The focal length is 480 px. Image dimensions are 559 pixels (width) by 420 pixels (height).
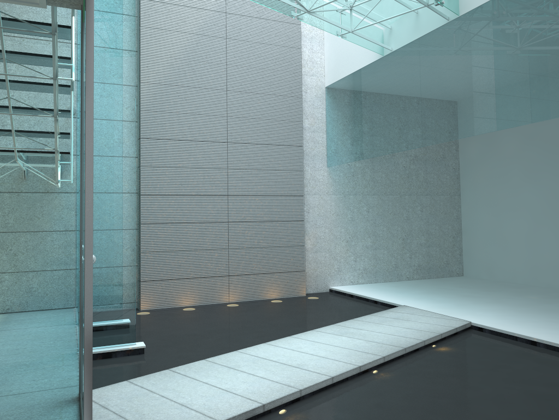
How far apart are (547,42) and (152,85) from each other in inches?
151

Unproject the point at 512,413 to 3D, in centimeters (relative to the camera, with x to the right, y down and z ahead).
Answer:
(113, 106, 234)

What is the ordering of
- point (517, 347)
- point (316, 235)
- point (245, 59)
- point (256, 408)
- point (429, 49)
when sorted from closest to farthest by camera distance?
point (256, 408) < point (517, 347) < point (429, 49) < point (245, 59) < point (316, 235)

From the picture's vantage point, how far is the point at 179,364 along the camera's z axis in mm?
3227

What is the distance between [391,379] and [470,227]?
484 centimetres

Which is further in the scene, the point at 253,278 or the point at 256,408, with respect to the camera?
the point at 253,278

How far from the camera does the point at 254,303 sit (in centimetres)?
551

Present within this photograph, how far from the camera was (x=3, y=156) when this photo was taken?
173 inches

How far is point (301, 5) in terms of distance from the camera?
411cm

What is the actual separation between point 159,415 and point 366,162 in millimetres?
4980

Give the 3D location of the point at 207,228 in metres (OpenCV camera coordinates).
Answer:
(-0.83, 0.40, 5.54)

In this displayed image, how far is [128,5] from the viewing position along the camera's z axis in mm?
3639

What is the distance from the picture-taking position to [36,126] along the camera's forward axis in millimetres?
5044

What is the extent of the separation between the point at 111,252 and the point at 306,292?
10.6 feet

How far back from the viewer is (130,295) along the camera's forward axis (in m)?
3.53

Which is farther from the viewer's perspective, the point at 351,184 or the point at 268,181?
the point at 351,184

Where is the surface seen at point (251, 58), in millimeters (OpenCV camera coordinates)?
(-341, -1636, 5876)

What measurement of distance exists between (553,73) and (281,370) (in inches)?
109

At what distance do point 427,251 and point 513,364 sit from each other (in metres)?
3.96

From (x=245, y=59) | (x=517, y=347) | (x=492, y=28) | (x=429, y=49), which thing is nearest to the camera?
(x=517, y=347)

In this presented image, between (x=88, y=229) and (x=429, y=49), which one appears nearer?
(x=88, y=229)

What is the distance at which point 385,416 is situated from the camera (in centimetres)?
232

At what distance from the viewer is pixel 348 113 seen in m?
5.94
